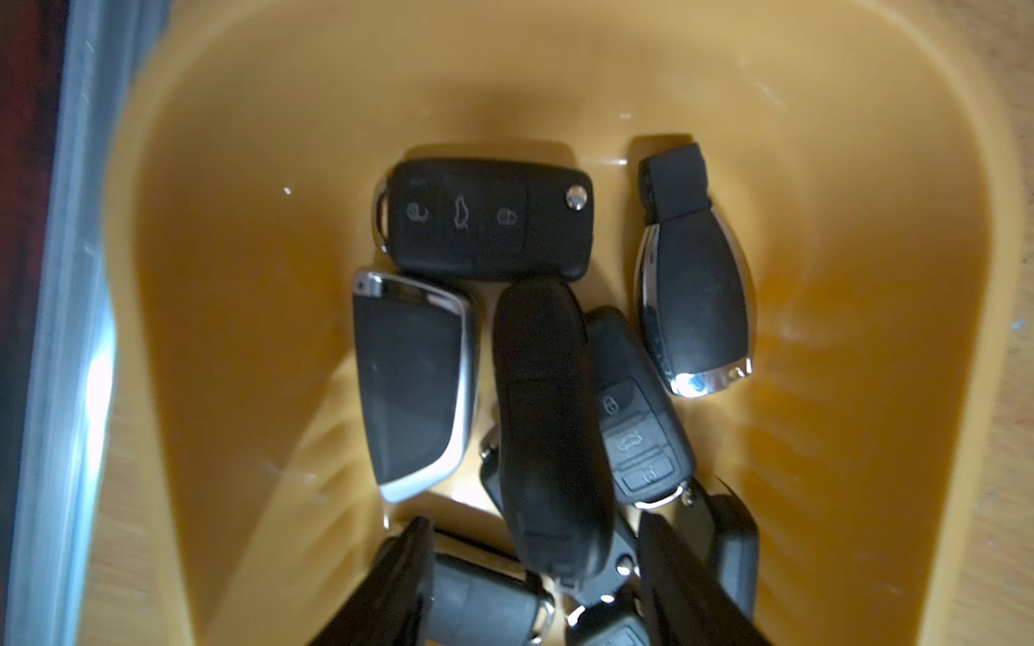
Does the long black car key at (551, 419) come in narrower than 14 millimeters?

No

is the storage box at (840, 280) left or right of the three-button flip key at (486, 217) in this picture?

Right

Is the long black car key at (551, 419) on the right-hand or left-hand side of the storage box at (840, 280) in this picture?

Left

Can you tell me if the silver-edged fob at (413, 386) is right or left of the chrome-tipped fob at (693, 291) in this shot?

Left

